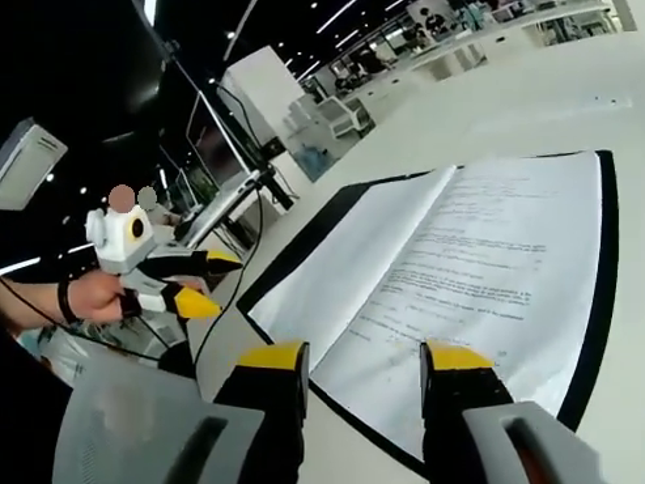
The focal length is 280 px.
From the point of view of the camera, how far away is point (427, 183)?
1.093 feet

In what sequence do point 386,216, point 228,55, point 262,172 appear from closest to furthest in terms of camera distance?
point 386,216 → point 262,172 → point 228,55

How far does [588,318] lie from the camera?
9.8cm

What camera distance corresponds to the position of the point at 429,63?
230.1 centimetres

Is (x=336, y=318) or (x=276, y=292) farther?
(x=276, y=292)

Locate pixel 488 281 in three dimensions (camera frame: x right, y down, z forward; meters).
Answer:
(0.118, 0.031, 0.171)

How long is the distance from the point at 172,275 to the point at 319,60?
19.025 ft

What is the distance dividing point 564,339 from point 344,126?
345.2 cm

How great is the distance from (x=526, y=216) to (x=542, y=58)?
0.673 m

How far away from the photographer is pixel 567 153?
200 millimetres

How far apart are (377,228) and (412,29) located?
19.021 feet

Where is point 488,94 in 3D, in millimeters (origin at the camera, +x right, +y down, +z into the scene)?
(357, -324, 463)

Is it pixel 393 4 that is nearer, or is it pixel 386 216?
pixel 386 216

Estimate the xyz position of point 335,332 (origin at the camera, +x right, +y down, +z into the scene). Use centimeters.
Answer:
(1.0, 8.3, 24.3)

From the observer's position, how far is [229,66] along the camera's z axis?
3.907 meters

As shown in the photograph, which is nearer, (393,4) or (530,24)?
(530,24)

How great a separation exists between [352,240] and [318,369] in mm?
188

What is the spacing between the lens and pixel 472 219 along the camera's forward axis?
0.227m

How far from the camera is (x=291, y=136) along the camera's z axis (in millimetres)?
4338

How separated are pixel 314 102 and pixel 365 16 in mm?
2701

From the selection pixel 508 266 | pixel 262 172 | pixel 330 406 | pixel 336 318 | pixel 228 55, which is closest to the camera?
pixel 508 266

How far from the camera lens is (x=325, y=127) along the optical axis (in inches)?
138.62

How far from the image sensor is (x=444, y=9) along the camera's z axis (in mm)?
3593
